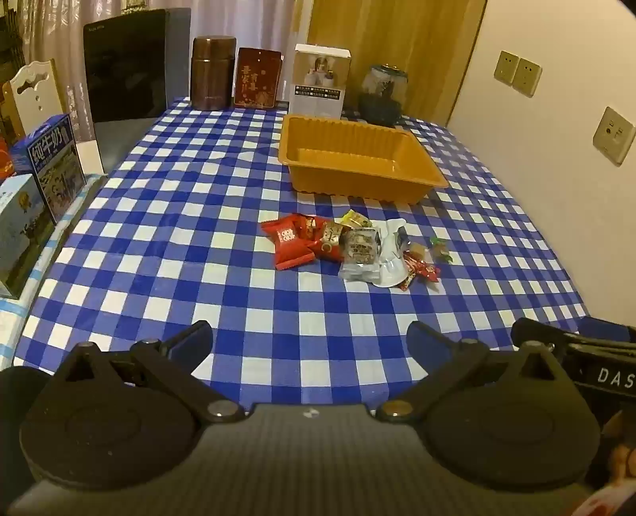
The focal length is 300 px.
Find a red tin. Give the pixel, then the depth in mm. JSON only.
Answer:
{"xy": [258, 77], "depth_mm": 648}

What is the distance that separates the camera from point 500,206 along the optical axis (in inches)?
22.12

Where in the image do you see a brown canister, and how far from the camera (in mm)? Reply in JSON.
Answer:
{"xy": [213, 72], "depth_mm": 606}

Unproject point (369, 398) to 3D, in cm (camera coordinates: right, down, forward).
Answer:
(5.6, 14.0, 25.3)

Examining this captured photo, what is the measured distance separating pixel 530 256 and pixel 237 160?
23.18 inches

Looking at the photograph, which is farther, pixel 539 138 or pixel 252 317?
pixel 539 138

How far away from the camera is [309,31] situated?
647 millimetres

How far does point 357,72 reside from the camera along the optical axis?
0.75 metres

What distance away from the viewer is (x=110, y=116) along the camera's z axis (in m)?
0.80

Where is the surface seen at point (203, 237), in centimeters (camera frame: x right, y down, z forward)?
(-13.9, -1.7, 36.8)

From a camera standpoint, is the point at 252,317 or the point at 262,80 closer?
the point at 252,317

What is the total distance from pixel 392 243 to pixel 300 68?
1.649 feet

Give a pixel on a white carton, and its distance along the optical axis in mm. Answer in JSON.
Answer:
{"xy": [320, 79], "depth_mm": 630}

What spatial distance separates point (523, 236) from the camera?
498 mm

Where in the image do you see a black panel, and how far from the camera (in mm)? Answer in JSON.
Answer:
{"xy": [127, 67], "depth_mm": 686}

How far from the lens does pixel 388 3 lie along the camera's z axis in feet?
1.92

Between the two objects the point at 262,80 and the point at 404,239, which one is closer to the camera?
the point at 404,239

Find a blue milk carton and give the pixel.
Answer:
[52,166]

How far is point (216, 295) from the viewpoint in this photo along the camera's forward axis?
31.1cm

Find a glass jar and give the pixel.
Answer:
(384, 93)

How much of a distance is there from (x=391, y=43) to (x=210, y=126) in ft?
1.85

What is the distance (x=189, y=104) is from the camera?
2.281 ft

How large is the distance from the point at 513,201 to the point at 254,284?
25.05 inches
